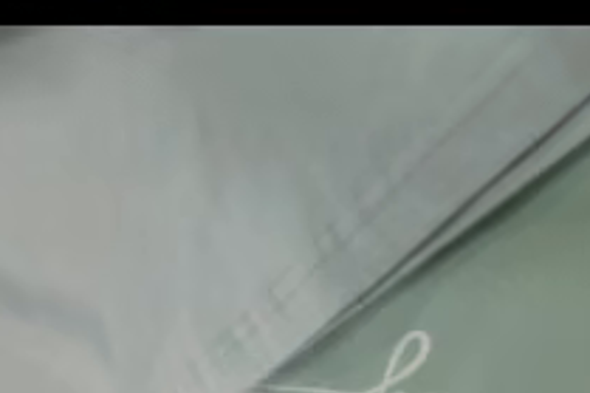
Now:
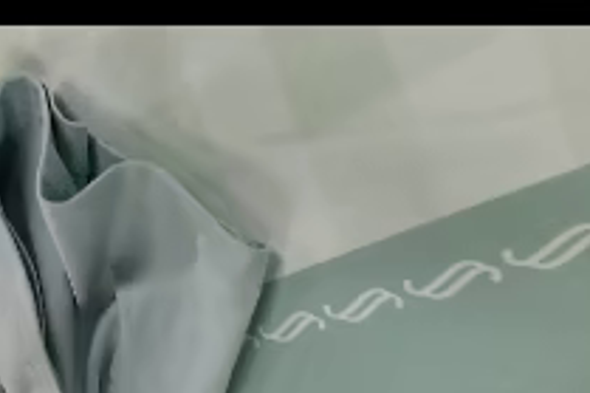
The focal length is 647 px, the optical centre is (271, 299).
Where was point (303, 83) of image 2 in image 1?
out of view
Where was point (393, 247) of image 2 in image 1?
out of view
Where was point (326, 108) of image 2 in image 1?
out of view
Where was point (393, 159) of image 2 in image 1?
out of view
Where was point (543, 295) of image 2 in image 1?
out of view
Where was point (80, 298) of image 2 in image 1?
out of view
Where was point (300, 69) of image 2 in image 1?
out of view
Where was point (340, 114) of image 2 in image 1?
out of view
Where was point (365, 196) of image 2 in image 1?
out of view
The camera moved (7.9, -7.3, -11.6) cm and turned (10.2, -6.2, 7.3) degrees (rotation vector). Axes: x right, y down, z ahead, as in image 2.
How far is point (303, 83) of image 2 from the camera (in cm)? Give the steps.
Match in image 1: out of view, so can't triangulate
Depth by eye ~ 20.8 cm
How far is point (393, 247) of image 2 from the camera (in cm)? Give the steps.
Match in image 1: out of view, so can't triangulate
Depth by eye ~ 20.5 cm
